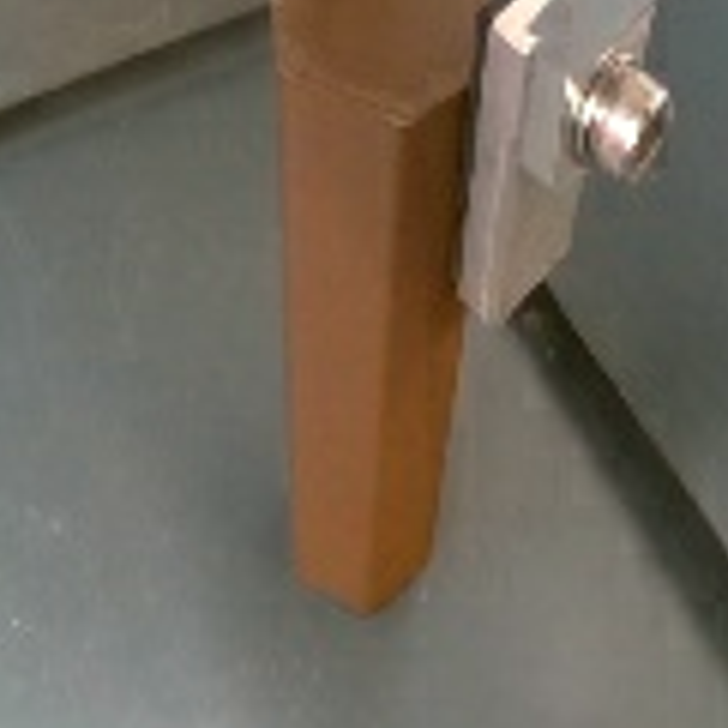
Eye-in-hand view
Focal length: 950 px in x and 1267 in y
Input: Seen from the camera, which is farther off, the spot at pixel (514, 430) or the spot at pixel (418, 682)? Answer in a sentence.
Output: The spot at pixel (514, 430) is more distant.
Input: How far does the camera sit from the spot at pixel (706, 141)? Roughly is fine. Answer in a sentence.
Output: It's roughly 21 cm from the lens.
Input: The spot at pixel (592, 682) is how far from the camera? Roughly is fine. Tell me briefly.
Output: 19 cm.
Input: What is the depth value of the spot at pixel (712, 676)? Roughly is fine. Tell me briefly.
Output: Depth: 19 cm.
